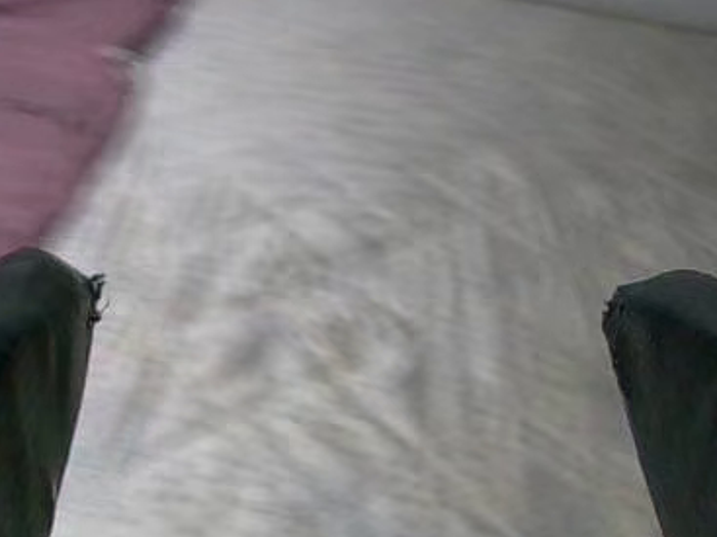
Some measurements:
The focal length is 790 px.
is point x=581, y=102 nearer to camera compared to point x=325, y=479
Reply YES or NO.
NO
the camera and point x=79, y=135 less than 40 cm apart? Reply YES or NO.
NO
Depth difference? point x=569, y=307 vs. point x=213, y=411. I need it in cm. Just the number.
18.0
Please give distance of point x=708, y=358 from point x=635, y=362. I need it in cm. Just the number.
1.8
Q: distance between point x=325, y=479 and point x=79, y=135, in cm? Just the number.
43.1
